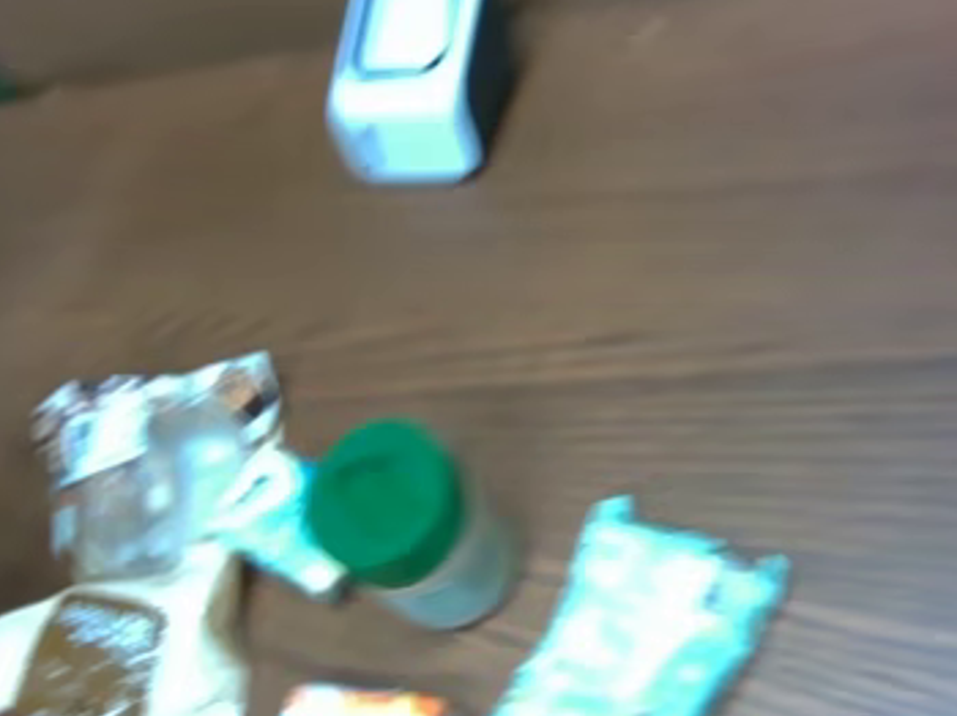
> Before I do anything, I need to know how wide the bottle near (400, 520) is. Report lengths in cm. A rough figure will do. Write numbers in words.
six centimetres
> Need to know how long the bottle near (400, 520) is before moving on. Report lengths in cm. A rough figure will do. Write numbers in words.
ten centimetres
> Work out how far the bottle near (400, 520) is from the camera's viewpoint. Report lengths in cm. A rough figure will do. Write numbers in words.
thirty-four centimetres
